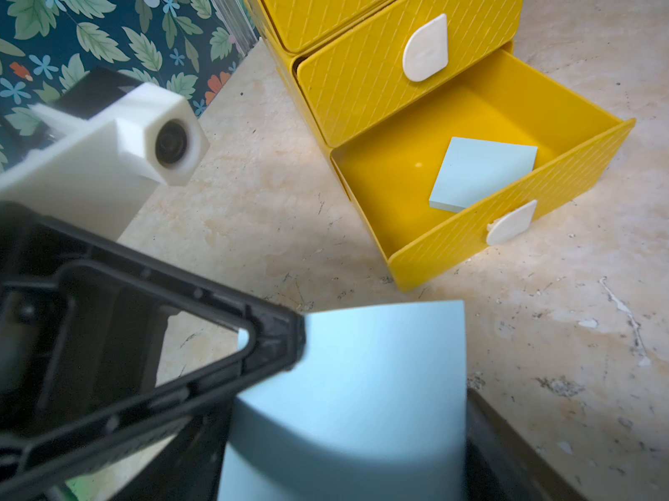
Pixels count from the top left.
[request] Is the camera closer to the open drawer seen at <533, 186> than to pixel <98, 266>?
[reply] No.
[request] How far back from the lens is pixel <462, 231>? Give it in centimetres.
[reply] 19.7 centimetres.
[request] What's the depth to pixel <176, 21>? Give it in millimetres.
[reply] 533 millimetres.
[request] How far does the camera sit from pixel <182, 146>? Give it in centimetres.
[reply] 11.9 centimetres.
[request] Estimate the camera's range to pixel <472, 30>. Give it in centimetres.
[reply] 20.9 centimetres.
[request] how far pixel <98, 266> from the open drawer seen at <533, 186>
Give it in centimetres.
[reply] 23.4 centimetres.
